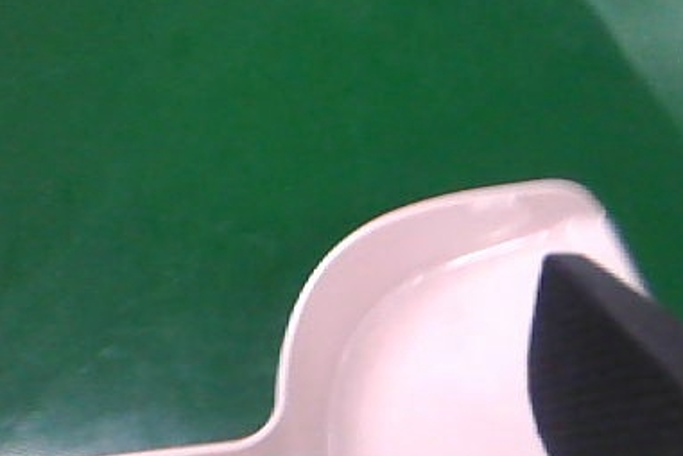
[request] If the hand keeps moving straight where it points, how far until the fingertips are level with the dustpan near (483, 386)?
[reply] Approximately 0.197 m
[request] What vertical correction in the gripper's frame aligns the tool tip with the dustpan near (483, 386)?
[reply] Down by 0.176 m
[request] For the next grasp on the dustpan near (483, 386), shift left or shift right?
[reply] Right
